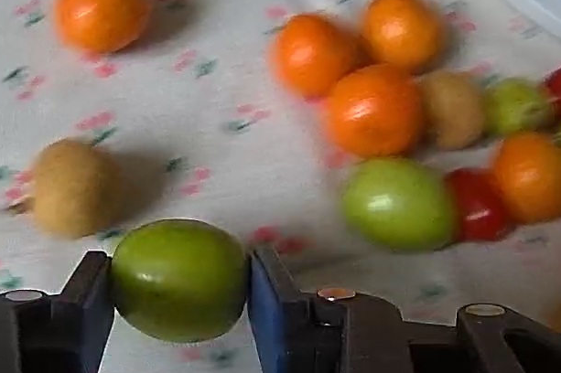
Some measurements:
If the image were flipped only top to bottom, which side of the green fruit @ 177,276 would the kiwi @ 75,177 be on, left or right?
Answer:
left
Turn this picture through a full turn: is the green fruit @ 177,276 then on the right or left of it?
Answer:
left
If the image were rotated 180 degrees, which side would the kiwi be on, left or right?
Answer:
right
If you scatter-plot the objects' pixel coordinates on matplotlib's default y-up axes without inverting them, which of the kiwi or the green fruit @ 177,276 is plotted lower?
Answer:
the kiwi
